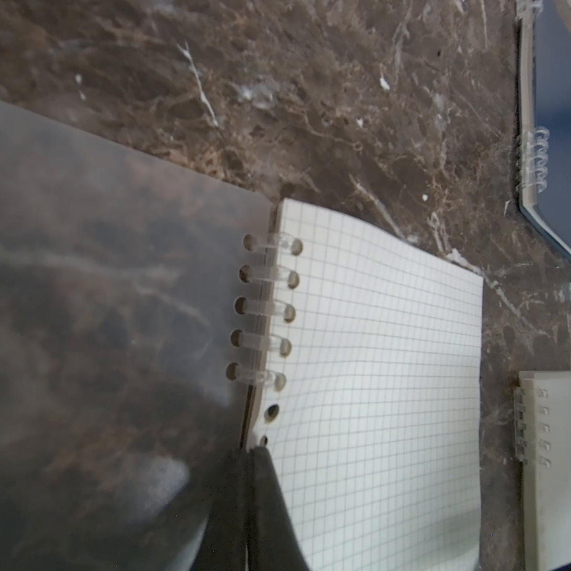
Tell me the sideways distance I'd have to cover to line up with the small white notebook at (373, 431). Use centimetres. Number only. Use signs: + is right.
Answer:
5.1
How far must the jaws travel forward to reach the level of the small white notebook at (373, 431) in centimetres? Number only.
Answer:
2.7
